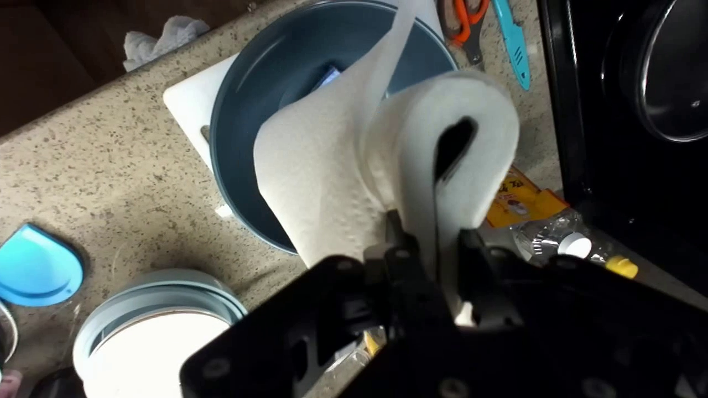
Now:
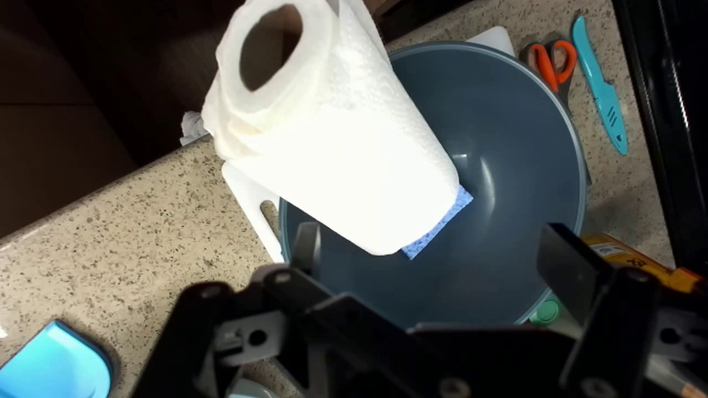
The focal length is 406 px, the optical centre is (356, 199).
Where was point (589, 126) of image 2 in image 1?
[498, 64]
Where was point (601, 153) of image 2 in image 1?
[507, 88]
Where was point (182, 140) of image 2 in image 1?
[126, 65]
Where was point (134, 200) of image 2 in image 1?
[85, 123]
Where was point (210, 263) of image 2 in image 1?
[160, 178]
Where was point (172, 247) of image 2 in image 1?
[124, 164]
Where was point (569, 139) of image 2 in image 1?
hidden
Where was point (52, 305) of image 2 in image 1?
[23, 211]
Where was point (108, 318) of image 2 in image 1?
[74, 222]
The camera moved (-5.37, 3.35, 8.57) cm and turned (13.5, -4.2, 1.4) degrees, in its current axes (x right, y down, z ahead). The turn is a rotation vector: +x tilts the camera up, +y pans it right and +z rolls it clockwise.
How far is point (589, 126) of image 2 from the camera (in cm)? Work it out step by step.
In image 1: (498, 64)
Lens distortion: small
With the camera's turn undone = (498, 64) rotated by (-13.5, 4.2, -1.4) degrees = (522, 158)
Parallax in x = 522 - 589 = -67 px
Pixels from centre = 522 - 356 = 166 px
Depth = (focal length × move right - pixels from centre × move ahead) / parallax = (406 × (-5.37) - 166 × 8.57) / (-67) = (-2180.22 - 1422.62) / (-67) = -3602.84 / (-67) = 53.8 cm
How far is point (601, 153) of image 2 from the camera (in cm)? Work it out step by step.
In image 1: (507, 88)
Lens distortion: small
With the camera's turn undone = (507, 88) rotated by (-13.5, 4.2, -1.4) degrees = (534, 181)
Parallax in x = 534 - 601 = -67 px
Pixels from centre = 534 - 356 = 178 px
Depth = (focal length × move right - pixels from centre × move ahead) / parallax = (406 × (-5.37) - 178 × 8.57) / (-67) = (-2180.22 - 1525.46) / (-67) = -3705.68 / (-67) = 55.3 cm
